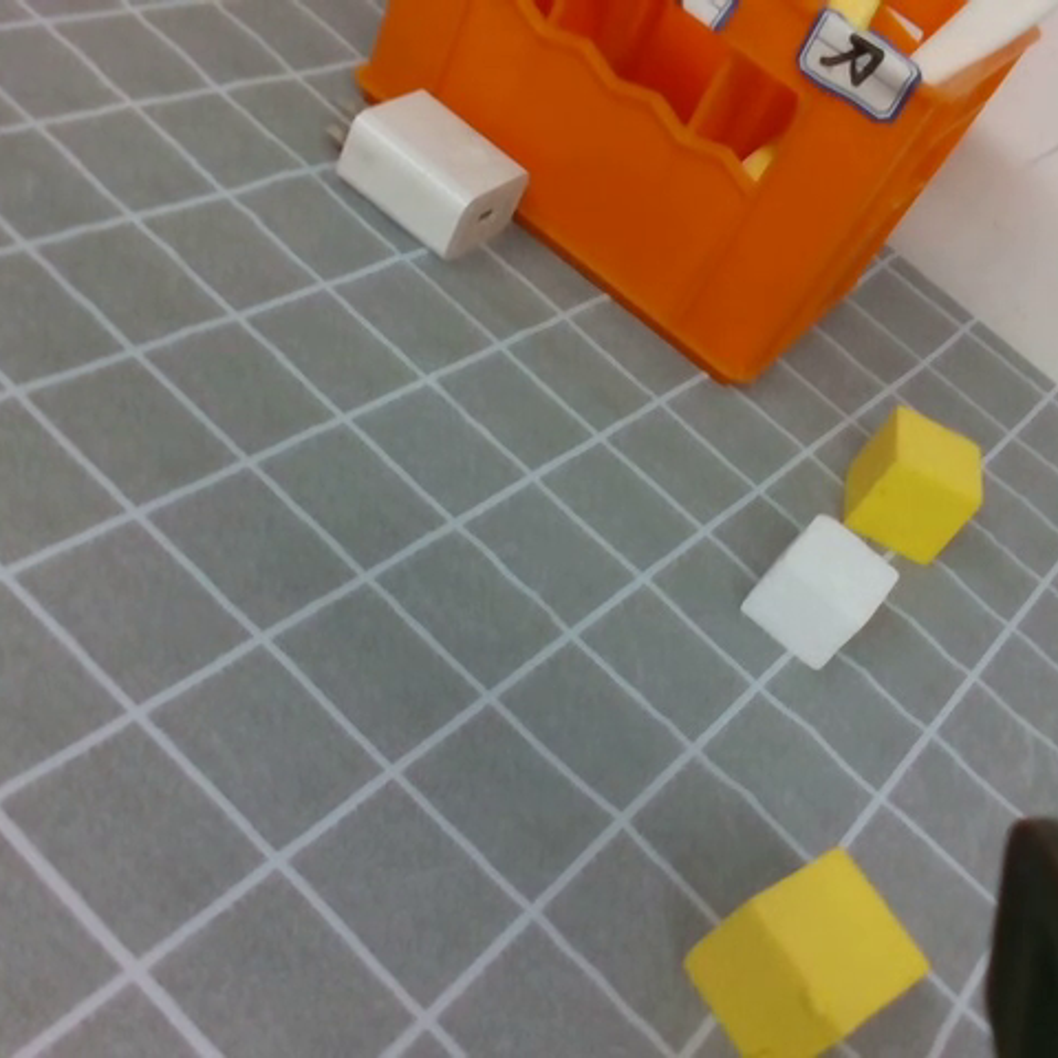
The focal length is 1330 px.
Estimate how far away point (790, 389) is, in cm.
52.1
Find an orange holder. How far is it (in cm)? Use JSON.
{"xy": [631, 111], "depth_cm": 46.2}
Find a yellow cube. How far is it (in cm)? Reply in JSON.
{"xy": [915, 479], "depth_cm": 45.6}
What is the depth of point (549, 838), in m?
0.33
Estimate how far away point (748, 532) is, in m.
0.45
